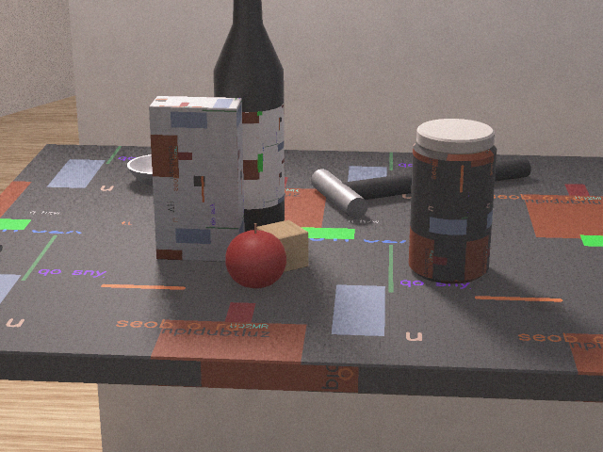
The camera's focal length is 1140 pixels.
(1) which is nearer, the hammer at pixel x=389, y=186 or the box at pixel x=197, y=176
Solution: The box
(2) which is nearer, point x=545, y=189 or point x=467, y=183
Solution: Point x=467, y=183
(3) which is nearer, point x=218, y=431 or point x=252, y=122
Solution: Point x=252, y=122
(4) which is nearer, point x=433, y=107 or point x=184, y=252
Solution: Point x=184, y=252
